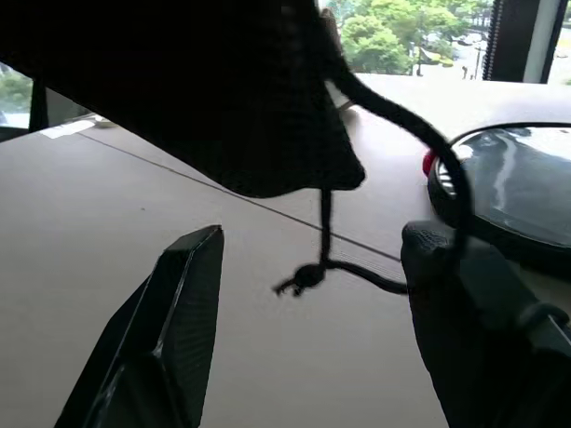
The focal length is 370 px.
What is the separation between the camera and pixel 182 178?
35.8 centimetres

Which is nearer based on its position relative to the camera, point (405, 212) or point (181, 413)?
point (181, 413)

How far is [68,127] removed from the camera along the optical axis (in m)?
0.609

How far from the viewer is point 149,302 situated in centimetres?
6.4

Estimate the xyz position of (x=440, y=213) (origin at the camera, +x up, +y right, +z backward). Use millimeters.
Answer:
(0, 109, -262)

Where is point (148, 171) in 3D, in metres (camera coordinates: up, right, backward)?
(0.045, -0.144, -0.384)

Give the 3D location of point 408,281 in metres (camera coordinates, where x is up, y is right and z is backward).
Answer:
(-0.017, 0.031, -0.093)

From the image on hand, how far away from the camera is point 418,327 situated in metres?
0.089

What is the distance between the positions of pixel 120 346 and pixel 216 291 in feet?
0.100

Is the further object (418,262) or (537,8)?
(537,8)

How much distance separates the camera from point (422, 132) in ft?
0.215

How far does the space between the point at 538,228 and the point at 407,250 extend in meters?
0.170

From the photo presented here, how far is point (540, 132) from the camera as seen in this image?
0.334 m

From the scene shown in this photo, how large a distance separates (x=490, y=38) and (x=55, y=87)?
2.438ft

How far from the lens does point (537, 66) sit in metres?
0.646

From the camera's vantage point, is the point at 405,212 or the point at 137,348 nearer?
the point at 137,348

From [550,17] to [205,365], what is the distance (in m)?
0.802

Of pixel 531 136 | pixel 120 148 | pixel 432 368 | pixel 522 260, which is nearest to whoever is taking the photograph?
pixel 432 368

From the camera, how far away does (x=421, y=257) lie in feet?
0.275

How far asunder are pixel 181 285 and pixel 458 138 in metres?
0.313

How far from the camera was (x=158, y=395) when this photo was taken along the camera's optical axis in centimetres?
6.0

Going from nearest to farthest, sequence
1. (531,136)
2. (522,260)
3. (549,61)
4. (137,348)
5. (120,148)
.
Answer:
(137,348) < (522,260) < (531,136) < (120,148) < (549,61)

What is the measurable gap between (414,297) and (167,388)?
0.195ft
